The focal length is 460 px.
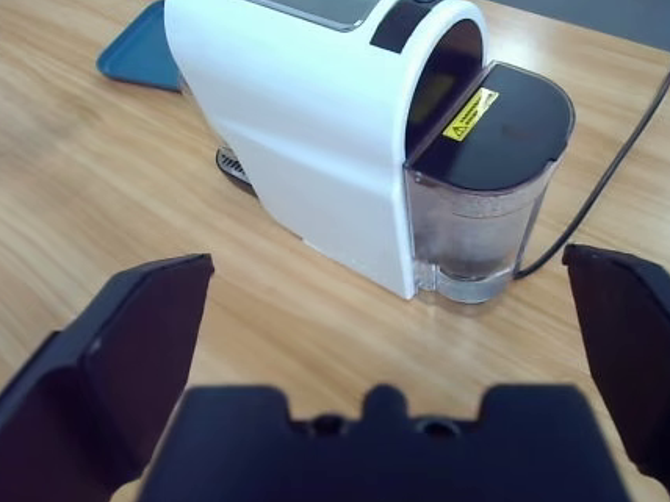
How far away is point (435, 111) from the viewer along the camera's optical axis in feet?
0.909

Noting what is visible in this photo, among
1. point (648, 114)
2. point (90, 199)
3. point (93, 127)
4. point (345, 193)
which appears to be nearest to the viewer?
point (345, 193)

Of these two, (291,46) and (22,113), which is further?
(22,113)

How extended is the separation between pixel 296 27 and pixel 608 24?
1.888 meters

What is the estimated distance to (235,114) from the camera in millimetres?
344

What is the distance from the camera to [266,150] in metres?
0.353

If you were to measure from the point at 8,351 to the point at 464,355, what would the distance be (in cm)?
41.1

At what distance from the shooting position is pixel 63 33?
0.740 m

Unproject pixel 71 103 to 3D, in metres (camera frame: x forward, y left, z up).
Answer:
(0.642, 0.332, 0.186)

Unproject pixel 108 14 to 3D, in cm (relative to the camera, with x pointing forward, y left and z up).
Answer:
(74.8, 33.1, 34.8)

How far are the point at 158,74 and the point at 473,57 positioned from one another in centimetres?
48.0

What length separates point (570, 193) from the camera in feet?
1.393

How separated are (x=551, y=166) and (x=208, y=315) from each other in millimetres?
315

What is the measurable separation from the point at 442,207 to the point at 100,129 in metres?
0.496

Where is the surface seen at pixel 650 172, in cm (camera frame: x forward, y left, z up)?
(41.9, -30.1, 7.6)

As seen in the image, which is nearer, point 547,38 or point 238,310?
point 238,310

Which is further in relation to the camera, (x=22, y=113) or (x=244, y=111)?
(x=22, y=113)

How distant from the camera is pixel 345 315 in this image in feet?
1.326

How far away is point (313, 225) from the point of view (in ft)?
1.333

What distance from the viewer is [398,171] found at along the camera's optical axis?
0.267 meters

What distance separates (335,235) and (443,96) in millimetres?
148

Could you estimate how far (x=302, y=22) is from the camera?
0.266m

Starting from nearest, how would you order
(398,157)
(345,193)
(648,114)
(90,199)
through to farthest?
(398,157) < (345,193) < (648,114) < (90,199)
